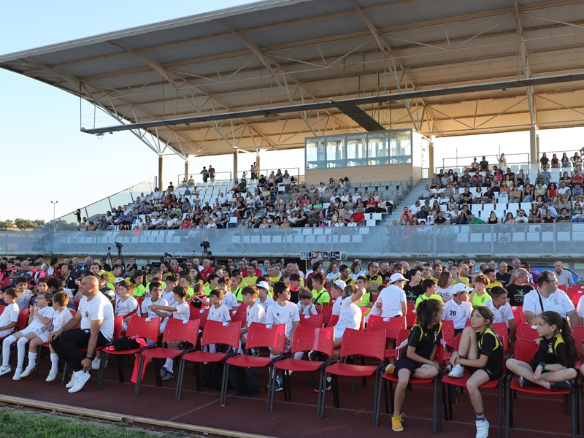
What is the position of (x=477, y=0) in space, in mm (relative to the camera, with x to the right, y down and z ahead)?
(6117, -7228, 19073)

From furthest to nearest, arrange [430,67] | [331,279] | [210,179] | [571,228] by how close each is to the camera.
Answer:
[210,179] > [430,67] > [571,228] > [331,279]

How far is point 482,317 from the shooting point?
5.81m

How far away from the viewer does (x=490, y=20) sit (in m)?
20.6

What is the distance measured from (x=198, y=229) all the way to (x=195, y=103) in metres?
9.17

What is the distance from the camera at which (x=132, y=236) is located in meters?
22.4

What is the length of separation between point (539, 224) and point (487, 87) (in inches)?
304

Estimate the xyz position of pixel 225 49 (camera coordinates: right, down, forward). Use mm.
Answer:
(-2758, -7011, 23978)

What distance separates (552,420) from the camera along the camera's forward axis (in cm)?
599

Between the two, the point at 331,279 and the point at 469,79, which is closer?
the point at 331,279

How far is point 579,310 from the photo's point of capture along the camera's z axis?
7.57 meters

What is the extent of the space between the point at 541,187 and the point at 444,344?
55.8ft

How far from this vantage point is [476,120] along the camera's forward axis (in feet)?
110

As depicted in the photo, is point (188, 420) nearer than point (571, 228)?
Yes

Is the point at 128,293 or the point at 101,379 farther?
the point at 128,293

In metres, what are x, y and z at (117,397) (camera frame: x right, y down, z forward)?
(-2.16, 2.21, 7.21)

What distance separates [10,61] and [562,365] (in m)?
26.1

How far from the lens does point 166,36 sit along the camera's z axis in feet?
74.8

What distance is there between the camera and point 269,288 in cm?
982

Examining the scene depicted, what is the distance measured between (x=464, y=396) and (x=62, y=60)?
24178 millimetres

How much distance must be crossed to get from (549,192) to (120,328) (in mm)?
17512

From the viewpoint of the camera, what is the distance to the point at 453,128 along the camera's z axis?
34276 mm

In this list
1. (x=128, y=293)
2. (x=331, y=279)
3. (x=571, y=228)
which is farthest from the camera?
(x=571, y=228)
